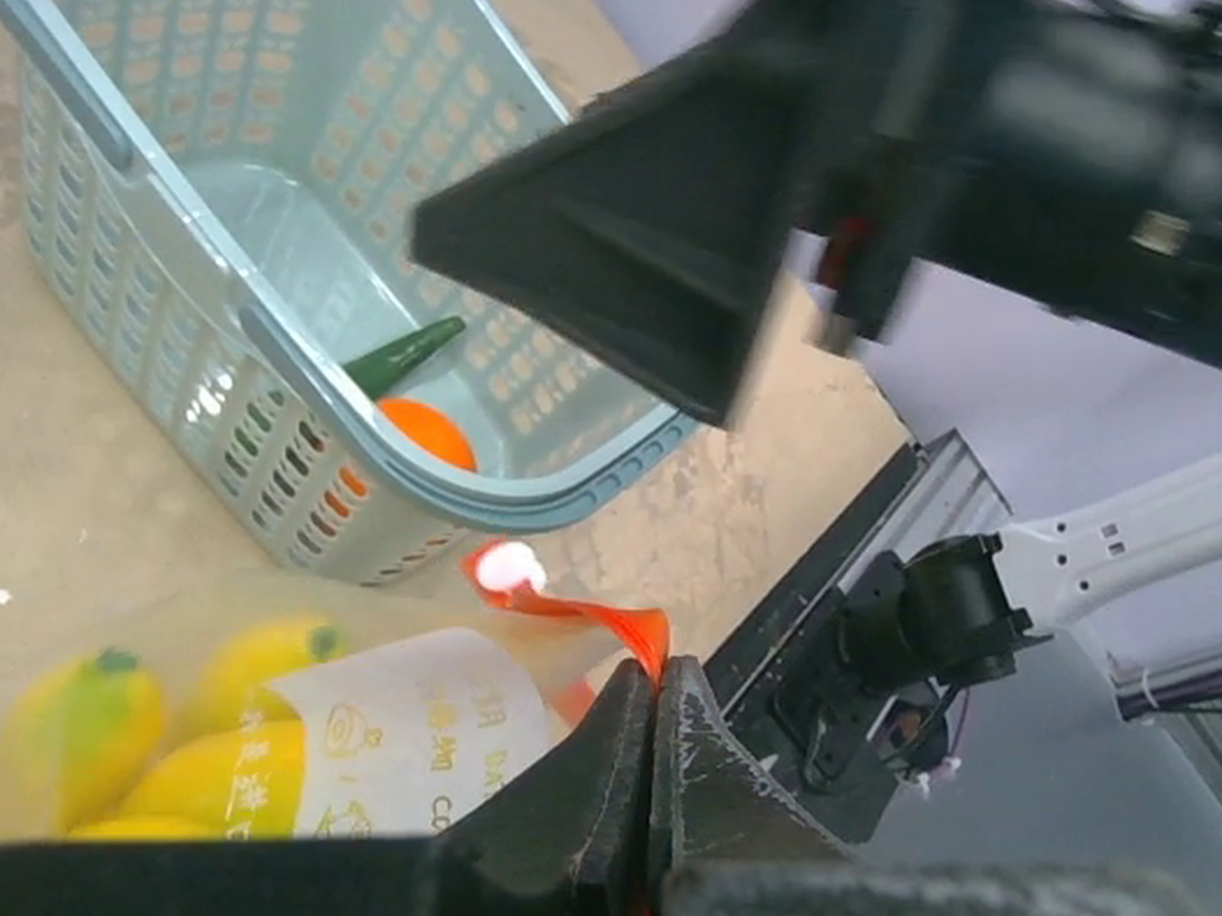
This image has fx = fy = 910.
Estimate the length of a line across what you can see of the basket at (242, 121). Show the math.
Physical size: about 23.5 cm
Edge pixels: (74, 322), (565, 119)
Size in the image = sqrt((565 - 74)^2 + (322 - 119)^2) = 531 px
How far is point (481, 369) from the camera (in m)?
0.505
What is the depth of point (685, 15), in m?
0.778
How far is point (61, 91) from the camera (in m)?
0.278
